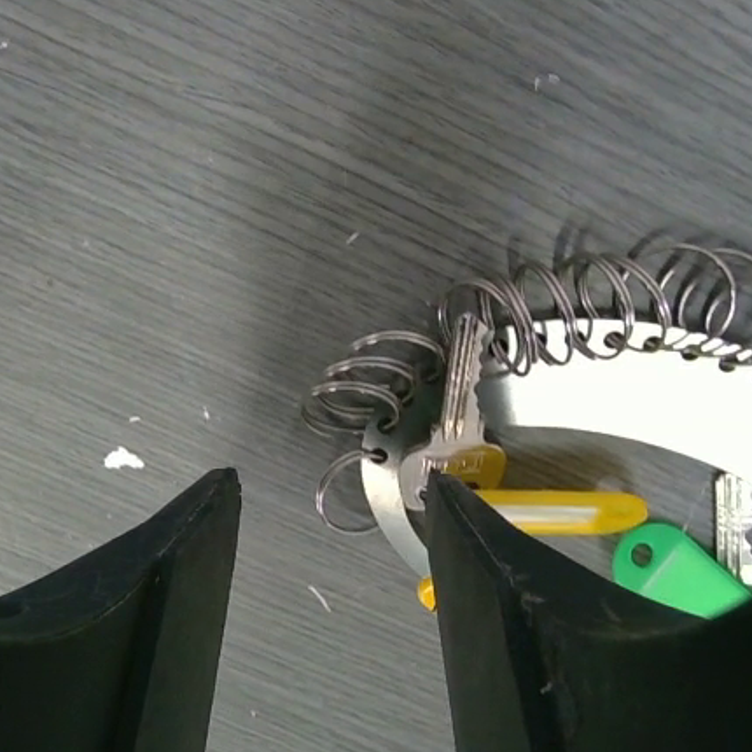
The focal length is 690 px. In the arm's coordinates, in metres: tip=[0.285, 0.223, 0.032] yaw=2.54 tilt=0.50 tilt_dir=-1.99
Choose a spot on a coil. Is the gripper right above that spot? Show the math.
Coil: pixel (724, 292)
Spot straight below the gripper: (339, 448)
Gap right in the image: about 0.082 m
Gap up in the image: about 0.040 m
Image right, in the arm's axes = (cos(yaw), sin(yaw)) = (cos(2.54), sin(2.54)) = (-0.824, 0.566)
Image up, in the arm's axes = (-sin(yaw), cos(yaw)) = (-0.566, -0.824)
Move = gap right * image right + gap up * image up = 0.082 * (-0.824, 0.566) + 0.040 * (-0.566, -0.824) = (-0.090, 0.013) m
Target = tip + move = (0.285, 0.223) + (-0.090, 0.013) = (0.195, 0.236) m
Length of the move = sqrt((-0.090)^2 + 0.013^2) = 0.091 m
Lined up (within 0.02 m)? 0.091 >= 0.02, so no
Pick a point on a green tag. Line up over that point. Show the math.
Green tag: pixel (661, 564)
Spot straight below the gripper: (339, 448)
Gap right in the image: about 0.079 m
Gap up in the image: about -0.026 m
Image right, in the arm's axes = (cos(yaw), sin(yaw)) = (cos(2.54), sin(2.54)) = (-0.824, 0.566)
Image up, in the arm's axes = (-sin(yaw), cos(yaw)) = (-0.566, -0.824)
Move = gap right * image right + gap up * image up = 0.079 * (-0.824, 0.566) + (-0.026) * (-0.566, -0.824) = (-0.050, 0.066) m
Target = tip + move = (0.285, 0.223) + (-0.050, 0.066) = (0.235, 0.289) m
Length of the move = sqrt((-0.050)^2 + 0.066^2) = 0.083 m
Already lined up (within 0.02 m)? 0.083 >= 0.02, so no
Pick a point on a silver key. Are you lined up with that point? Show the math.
Silver key: pixel (457, 450)
Spot straight below the gripper: (339, 448)
Gap right in the image: about 0.027 m
Gap up in the image: about 0.004 m
Image right, in the arm's axes = (cos(yaw), sin(yaw)) = (cos(2.54), sin(2.54)) = (-0.824, 0.566)
Image up, in the arm's axes = (-sin(yaw), cos(yaw)) = (-0.566, -0.824)
Move = gap right * image right + gap up * image up = 0.027 * (-0.824, 0.566) + 0.004 * (-0.566, -0.824) = (-0.025, 0.012) m
Target = tip + move = (0.285, 0.223) + (-0.025, 0.012) = (0.260, 0.235) m
Length of the move = sqrt((-0.025)^2 + 0.012^2) = 0.028 m
Lined up (within 0.02 m)? 0.028 >= 0.02, so no
